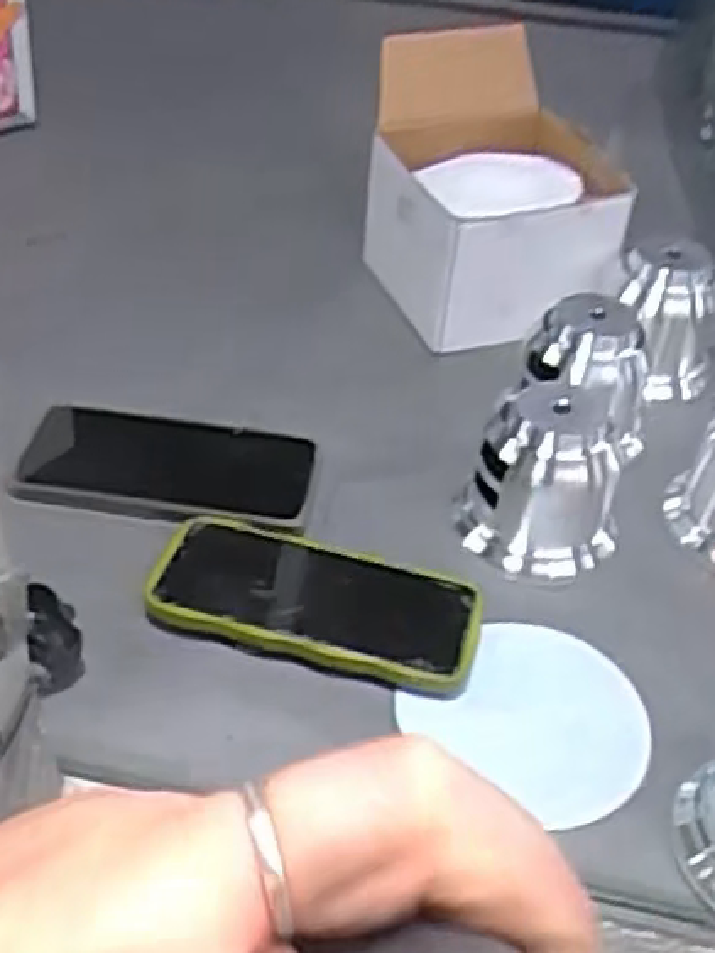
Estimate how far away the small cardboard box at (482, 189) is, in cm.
76.2
